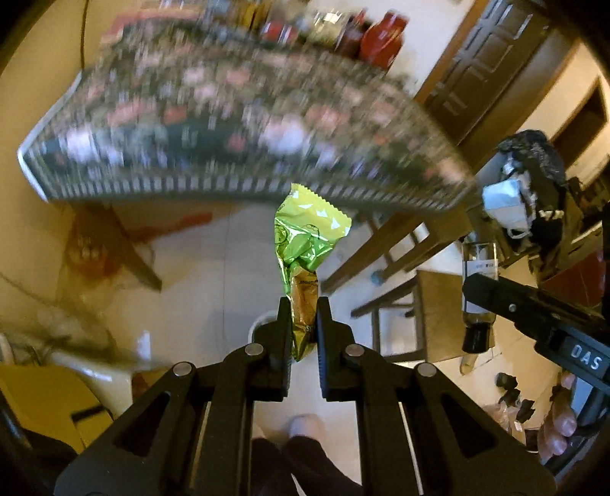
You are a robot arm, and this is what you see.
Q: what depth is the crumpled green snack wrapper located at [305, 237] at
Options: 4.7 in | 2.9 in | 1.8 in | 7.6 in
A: 4.7 in
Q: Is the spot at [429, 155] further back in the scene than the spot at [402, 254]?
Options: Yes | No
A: No
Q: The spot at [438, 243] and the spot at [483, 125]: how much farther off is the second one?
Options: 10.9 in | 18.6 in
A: 18.6 in
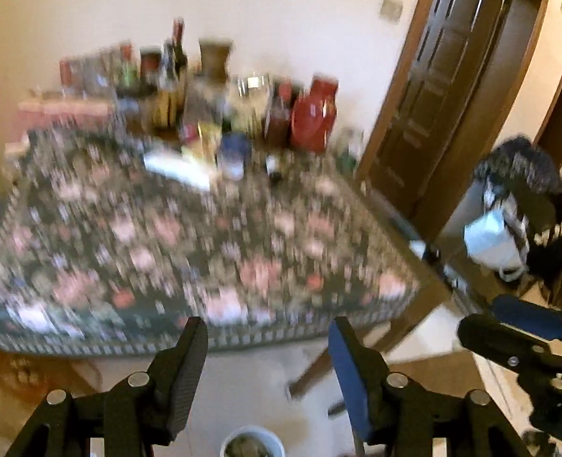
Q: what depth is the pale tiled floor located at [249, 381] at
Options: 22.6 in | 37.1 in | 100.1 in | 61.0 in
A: 37.1 in
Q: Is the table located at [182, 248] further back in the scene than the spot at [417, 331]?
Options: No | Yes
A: No
